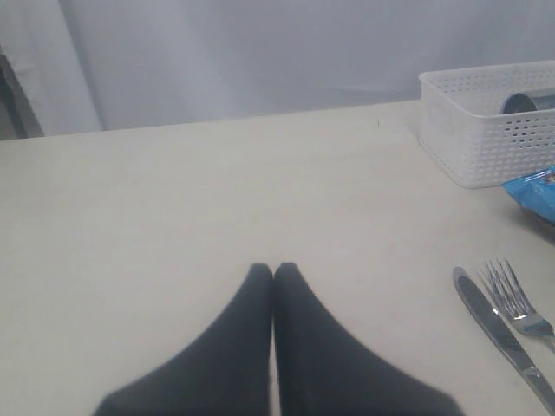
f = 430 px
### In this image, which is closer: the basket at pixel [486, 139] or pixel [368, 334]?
Pixel [368, 334].

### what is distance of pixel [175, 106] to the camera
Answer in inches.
31.1 inches.

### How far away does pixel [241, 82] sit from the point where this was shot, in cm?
78.1 centimeters.

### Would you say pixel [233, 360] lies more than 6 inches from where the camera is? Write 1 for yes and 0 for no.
0

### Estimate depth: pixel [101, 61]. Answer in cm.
73.7 centimeters.

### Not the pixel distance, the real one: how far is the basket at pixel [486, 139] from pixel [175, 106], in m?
0.541 meters.

